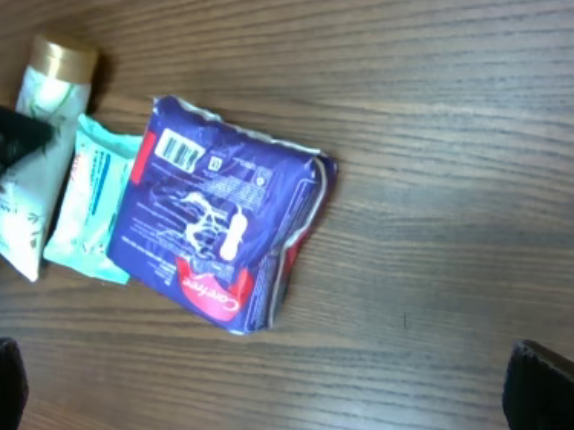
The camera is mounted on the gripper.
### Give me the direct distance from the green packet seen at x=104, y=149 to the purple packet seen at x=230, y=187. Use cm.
13.0 centimetres

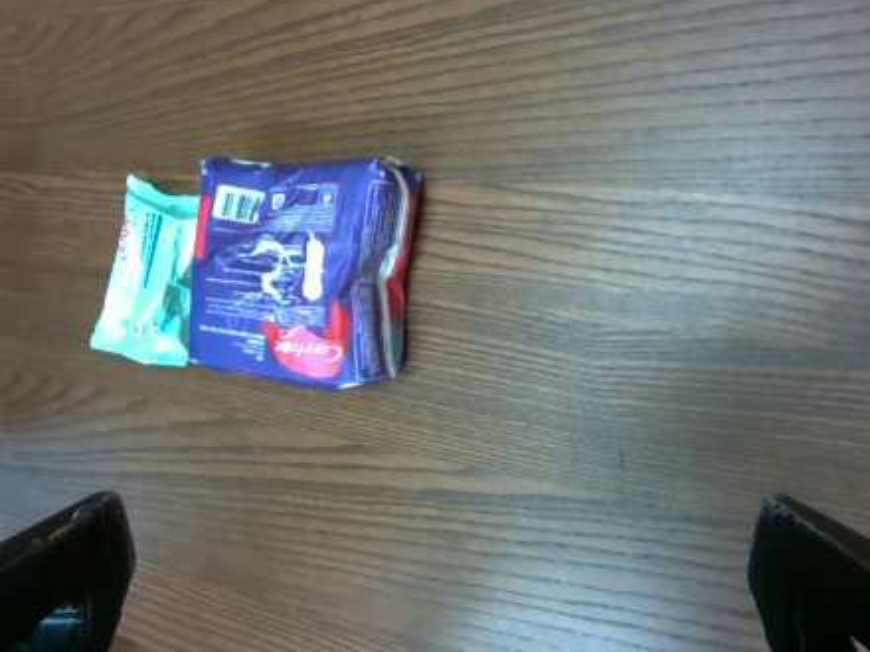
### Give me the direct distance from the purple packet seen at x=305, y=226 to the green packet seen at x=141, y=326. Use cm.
16.0 centimetres

